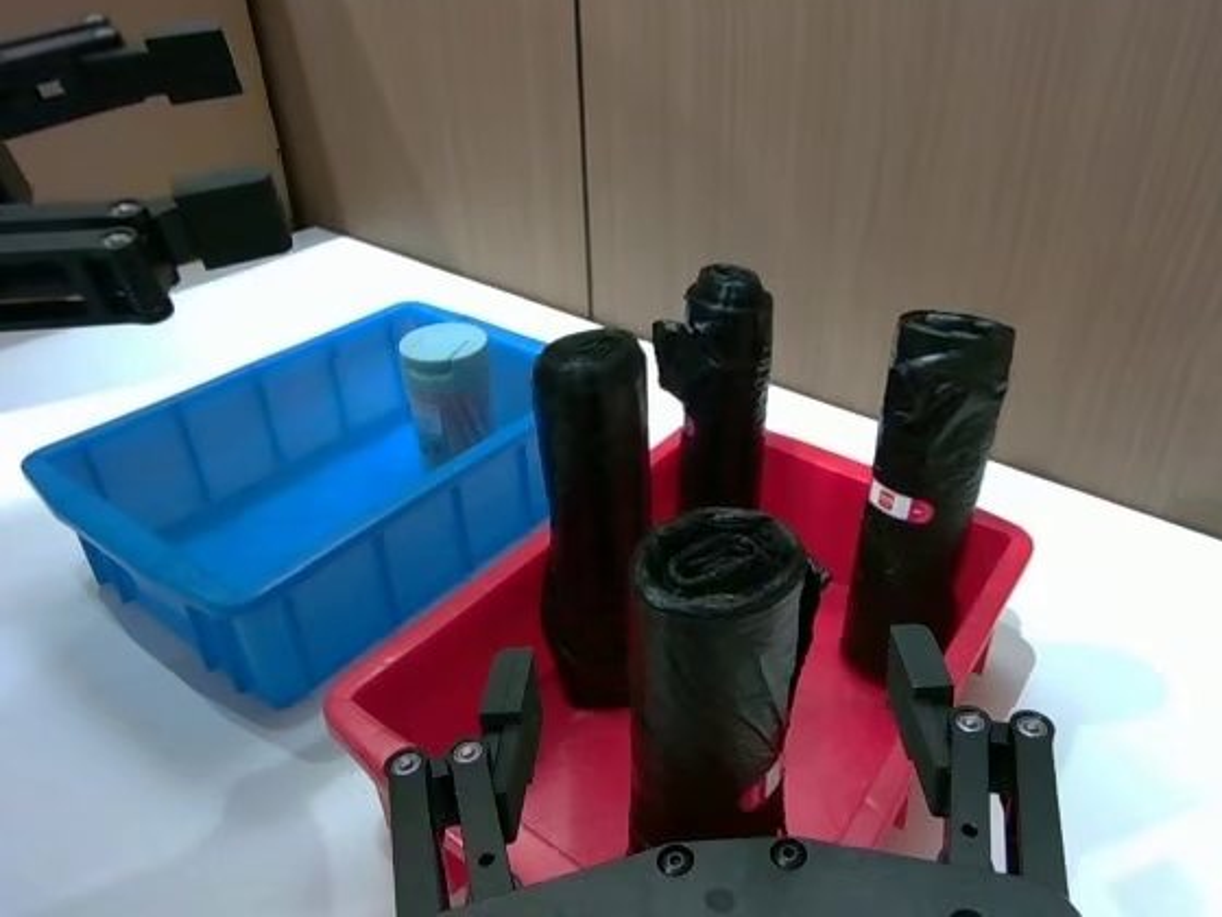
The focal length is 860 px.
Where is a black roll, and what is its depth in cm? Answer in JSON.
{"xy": [729, 584], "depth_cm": 21.0}
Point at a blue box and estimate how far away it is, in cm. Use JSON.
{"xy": [265, 507], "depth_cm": 48.0}
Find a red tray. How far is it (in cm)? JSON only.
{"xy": [409, 693], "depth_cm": 30.9}
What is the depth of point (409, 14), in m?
0.688
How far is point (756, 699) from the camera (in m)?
0.215
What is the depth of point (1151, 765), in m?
0.354
